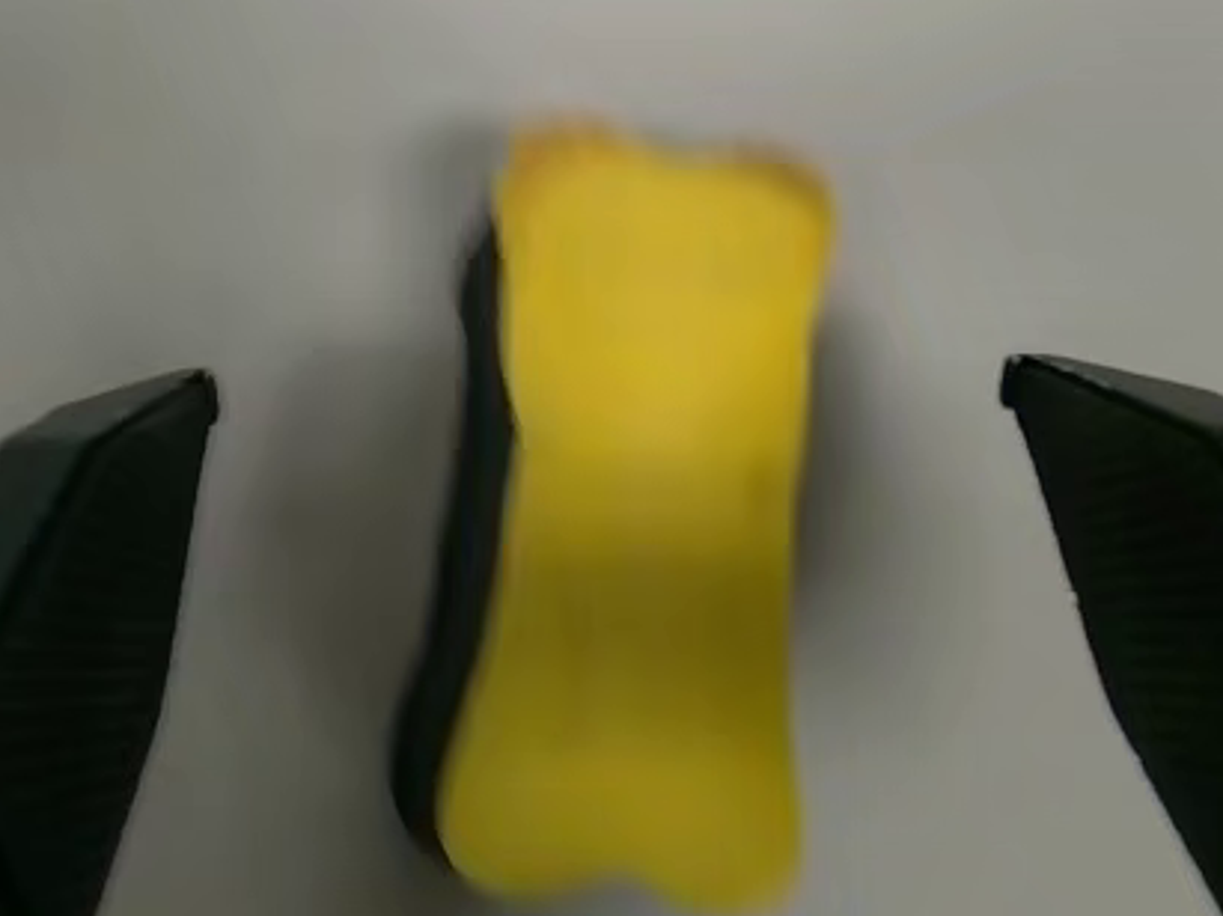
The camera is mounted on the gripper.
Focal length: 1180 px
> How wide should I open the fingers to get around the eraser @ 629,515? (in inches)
~1.4 in
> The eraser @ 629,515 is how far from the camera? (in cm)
~11.9 cm
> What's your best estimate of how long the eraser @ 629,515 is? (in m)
~0.077 m
